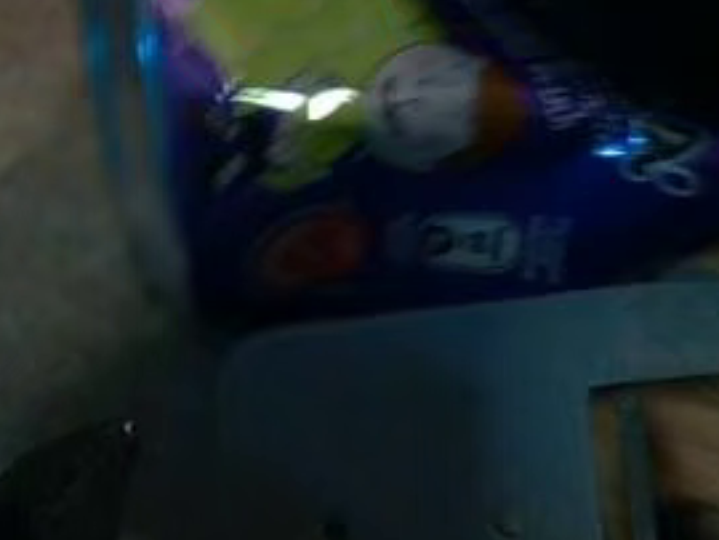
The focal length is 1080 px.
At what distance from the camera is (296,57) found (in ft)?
0.41

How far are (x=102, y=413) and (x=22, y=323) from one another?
19 millimetres

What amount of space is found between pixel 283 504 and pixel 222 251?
4.0 cm

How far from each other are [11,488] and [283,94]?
0.05 metres

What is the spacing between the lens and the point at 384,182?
12.4cm

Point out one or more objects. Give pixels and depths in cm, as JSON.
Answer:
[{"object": "can", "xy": [376, 113], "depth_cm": 12.6}, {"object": "rectangular cut-out", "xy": [592, 514], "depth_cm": 10.3}]

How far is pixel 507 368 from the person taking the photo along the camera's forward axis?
0.344 ft

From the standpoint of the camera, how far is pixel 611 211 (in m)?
0.12

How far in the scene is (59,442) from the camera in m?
0.12

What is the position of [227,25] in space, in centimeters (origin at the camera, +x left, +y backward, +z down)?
(1.5, -12.1, -2.7)

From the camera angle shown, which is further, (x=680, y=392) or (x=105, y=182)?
(x=105, y=182)

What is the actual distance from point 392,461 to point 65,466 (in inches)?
1.36

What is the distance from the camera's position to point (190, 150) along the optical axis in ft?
0.43

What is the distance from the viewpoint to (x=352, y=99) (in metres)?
0.13

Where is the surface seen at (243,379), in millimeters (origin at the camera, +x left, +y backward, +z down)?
(11, -105, 11)

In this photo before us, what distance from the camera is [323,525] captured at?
102mm
